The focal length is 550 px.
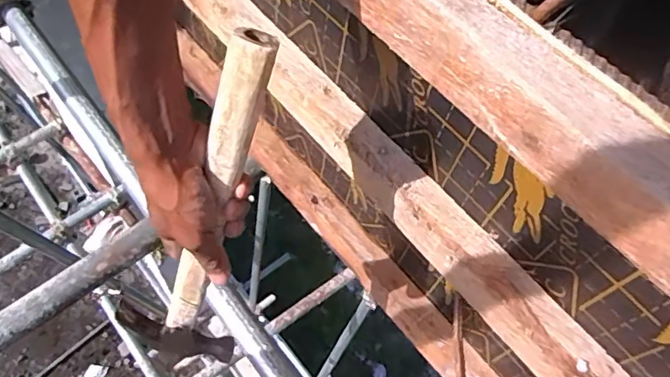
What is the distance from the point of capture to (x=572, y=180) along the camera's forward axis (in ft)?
1.174

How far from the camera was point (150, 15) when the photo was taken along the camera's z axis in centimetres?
34.1

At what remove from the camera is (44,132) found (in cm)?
228.4

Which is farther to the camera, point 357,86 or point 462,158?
point 357,86

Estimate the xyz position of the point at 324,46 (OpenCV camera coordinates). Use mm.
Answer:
(-13, -146, 579)

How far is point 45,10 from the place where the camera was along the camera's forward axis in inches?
55.29

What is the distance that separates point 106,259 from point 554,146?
603mm

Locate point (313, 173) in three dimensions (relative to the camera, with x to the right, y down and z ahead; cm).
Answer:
(-3.2, -1.9, 76.3)

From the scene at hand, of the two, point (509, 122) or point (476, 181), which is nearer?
point (509, 122)

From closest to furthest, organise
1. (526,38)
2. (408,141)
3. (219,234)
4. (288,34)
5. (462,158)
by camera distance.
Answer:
1. (526,38)
2. (219,234)
3. (462,158)
4. (408,141)
5. (288,34)

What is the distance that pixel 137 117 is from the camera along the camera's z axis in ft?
1.174

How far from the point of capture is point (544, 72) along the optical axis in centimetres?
36.3

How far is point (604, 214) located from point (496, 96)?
99mm

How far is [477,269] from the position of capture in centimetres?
50.6

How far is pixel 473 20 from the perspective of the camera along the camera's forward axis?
381 mm

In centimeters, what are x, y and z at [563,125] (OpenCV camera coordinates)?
(13.4, -3.6, 34.4)

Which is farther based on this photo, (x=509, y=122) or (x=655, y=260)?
(x=509, y=122)

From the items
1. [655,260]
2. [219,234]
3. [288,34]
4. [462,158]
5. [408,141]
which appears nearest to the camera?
[655,260]

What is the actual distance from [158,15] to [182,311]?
0.912ft

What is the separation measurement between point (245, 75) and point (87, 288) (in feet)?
1.647

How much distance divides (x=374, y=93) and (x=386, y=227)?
0.667ft

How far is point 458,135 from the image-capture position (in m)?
0.489

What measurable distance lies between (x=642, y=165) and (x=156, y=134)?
0.983ft
